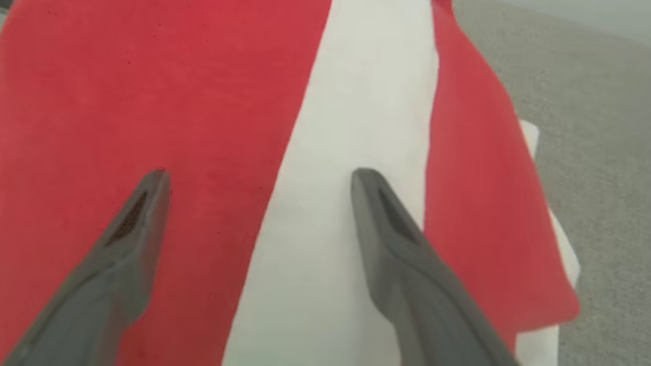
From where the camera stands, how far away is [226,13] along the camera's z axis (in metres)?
0.137

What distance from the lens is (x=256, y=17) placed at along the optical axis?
13.5cm

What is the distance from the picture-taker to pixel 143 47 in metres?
0.135

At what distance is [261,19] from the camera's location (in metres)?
0.134

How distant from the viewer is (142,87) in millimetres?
129

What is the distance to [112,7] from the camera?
0.137 m

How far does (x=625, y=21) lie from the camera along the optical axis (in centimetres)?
44.0

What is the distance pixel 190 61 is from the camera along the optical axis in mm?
133
